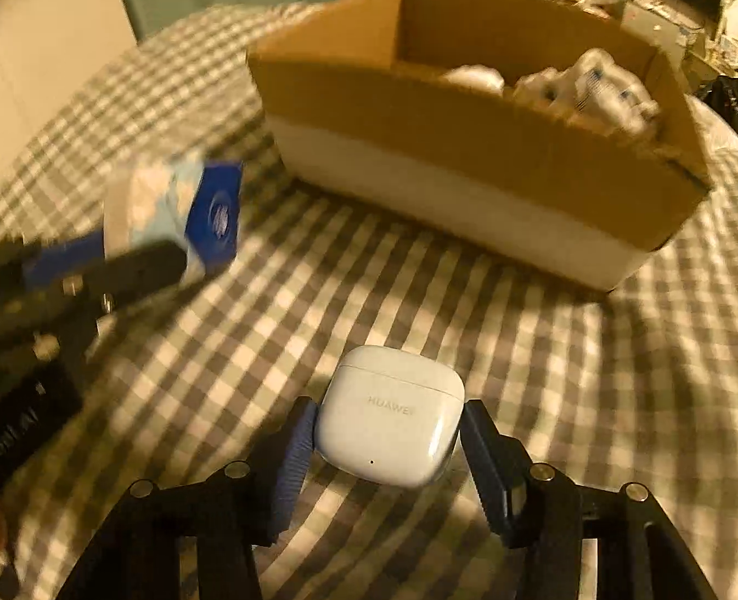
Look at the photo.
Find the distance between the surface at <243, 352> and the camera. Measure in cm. 15
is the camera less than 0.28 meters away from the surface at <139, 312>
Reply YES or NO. YES
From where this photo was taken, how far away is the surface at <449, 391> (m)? 0.09
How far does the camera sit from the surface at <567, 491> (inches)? 2
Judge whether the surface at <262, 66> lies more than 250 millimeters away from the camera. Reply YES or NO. NO
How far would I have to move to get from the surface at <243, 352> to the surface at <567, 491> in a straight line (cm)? 14
